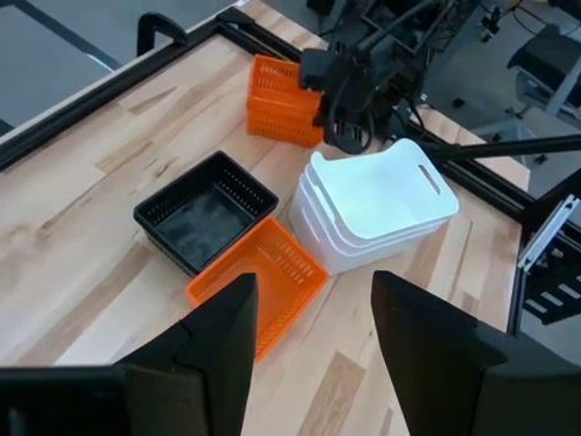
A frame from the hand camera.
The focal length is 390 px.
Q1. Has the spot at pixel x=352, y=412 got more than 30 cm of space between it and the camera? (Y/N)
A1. Y

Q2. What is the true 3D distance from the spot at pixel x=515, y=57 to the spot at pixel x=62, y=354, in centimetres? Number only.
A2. 263

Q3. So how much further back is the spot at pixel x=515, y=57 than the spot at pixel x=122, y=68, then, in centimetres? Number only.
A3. 162

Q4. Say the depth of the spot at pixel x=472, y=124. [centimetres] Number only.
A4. 255

